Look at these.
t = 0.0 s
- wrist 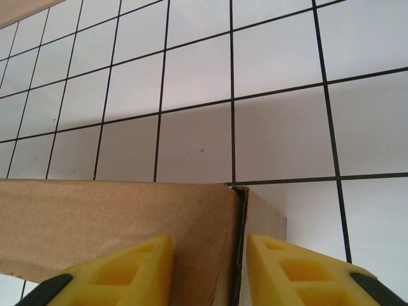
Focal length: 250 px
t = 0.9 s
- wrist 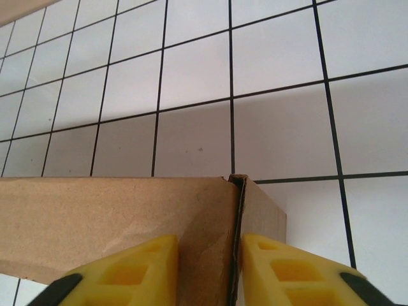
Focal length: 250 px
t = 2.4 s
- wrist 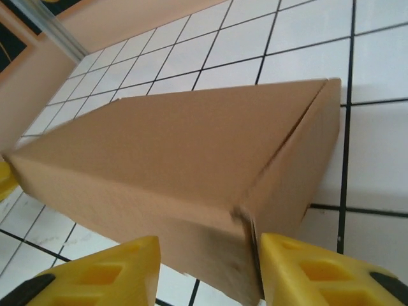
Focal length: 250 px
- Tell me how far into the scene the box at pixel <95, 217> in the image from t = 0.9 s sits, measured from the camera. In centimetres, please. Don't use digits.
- eleven centimetres
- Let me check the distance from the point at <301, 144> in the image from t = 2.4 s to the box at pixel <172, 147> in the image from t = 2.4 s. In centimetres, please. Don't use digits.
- seven centimetres
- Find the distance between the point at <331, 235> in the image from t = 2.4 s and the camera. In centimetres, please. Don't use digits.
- eighteen centimetres
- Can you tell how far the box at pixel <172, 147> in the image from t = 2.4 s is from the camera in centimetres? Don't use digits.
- sixteen centimetres
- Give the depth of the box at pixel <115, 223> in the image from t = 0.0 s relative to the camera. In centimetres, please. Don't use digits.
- eleven centimetres
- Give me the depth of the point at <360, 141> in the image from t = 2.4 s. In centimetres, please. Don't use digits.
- twenty centimetres
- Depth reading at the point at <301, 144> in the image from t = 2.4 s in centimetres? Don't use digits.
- thirteen centimetres
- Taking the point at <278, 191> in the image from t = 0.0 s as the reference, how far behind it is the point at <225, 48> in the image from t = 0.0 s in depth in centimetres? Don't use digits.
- seven centimetres
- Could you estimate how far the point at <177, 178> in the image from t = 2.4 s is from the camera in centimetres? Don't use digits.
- twelve centimetres
